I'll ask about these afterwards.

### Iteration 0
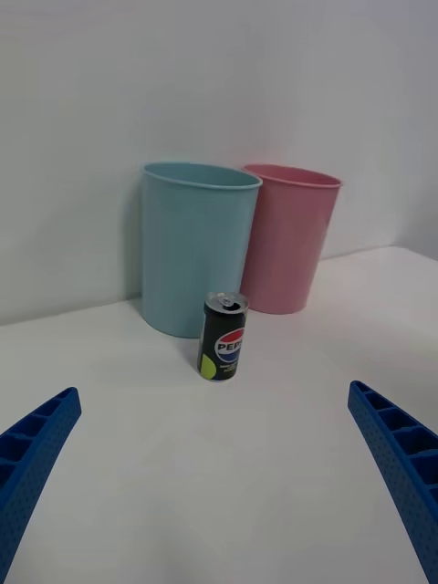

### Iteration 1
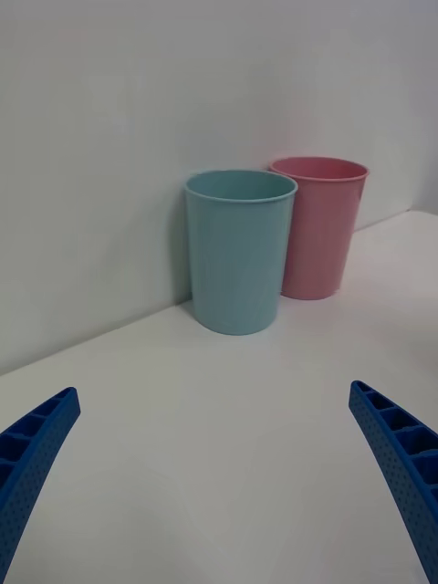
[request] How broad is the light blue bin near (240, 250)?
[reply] 14.5 centimetres
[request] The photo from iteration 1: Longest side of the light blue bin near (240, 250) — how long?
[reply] 26.9 centimetres
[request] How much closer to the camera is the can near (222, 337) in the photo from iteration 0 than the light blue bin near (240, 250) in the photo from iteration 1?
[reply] 8.1 centimetres
